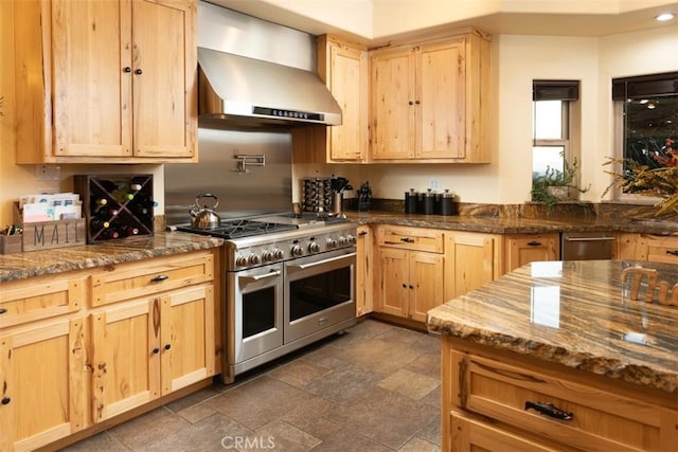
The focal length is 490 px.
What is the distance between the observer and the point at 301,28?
404cm

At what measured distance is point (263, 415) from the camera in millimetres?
2717

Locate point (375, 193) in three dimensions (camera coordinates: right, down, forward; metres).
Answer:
(0.38, -0.34, 5.07)

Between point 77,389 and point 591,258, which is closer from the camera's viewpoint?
point 77,389

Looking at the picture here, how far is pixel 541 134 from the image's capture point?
4.46 meters

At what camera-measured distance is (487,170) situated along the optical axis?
4.34m

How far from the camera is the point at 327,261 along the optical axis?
369cm

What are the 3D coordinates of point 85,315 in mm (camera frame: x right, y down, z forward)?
(-1235, 438, 2387)

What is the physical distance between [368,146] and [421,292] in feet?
4.77

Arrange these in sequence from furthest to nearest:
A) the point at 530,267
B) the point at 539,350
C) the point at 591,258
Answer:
the point at 591,258 → the point at 530,267 → the point at 539,350

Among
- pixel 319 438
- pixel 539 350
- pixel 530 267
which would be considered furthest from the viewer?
pixel 319 438

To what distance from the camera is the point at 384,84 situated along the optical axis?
450 centimetres

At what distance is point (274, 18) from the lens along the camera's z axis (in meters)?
3.83

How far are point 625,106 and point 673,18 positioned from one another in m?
0.74

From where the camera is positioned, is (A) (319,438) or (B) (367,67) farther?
(B) (367,67)

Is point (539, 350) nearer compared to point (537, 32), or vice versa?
point (539, 350)

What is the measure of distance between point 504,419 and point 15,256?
235cm

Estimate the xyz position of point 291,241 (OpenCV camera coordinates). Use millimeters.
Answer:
(-324, 109, 3367)

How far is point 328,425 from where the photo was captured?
2.63 metres

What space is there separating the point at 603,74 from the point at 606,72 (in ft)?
0.09

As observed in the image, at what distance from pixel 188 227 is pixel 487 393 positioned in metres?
2.58

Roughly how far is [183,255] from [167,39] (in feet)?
4.37

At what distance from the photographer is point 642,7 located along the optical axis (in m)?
3.52
